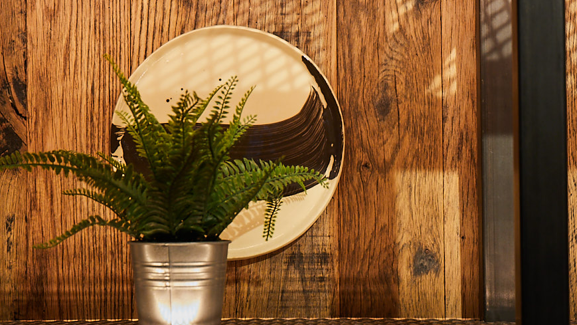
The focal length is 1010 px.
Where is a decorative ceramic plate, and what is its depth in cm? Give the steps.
Location: (273, 108)
Edges: (183, 35), (325, 207)
Apparent size = sqrt((325 - 183)^2 + (207 - 35)^2) = 223 px
Actual size ≈ 29.1 cm
Distance from the camera = focal length * actual size / apparent size = 1010 * 29.1 / 223 = 131.8 cm
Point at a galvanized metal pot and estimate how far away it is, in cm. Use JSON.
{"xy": [178, 285], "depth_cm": 108.6}
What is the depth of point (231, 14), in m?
1.33
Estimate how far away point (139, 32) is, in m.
1.33
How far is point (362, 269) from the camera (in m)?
1.32
